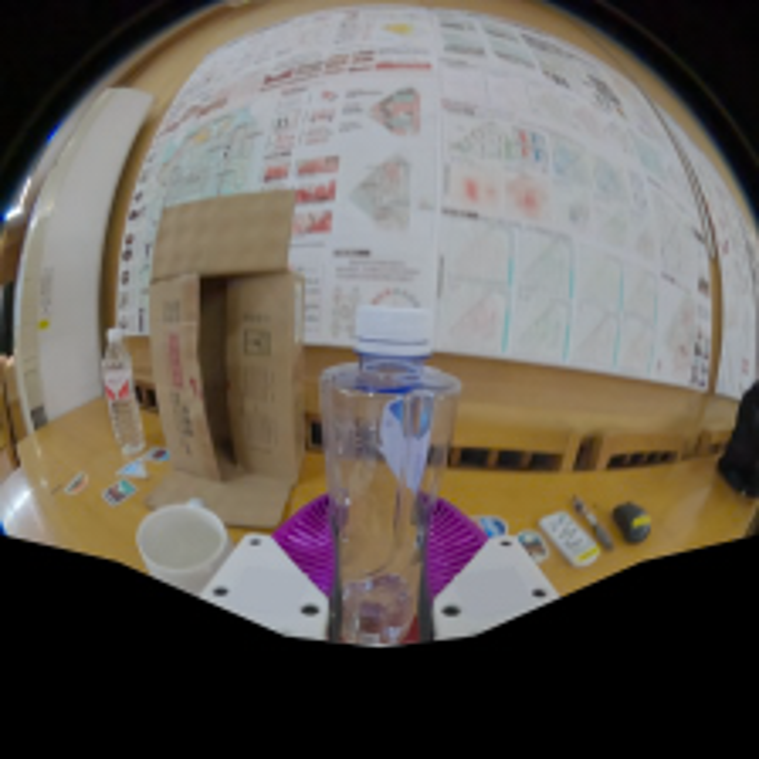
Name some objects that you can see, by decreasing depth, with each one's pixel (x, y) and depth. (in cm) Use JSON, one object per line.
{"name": "cardboard box", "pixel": [225, 303], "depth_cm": 37.5}
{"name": "small picture card", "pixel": [493, 526], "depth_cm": 34.1}
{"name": "small picture card", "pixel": [533, 543], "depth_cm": 29.9}
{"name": "white mug", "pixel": [184, 547], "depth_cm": 18.5}

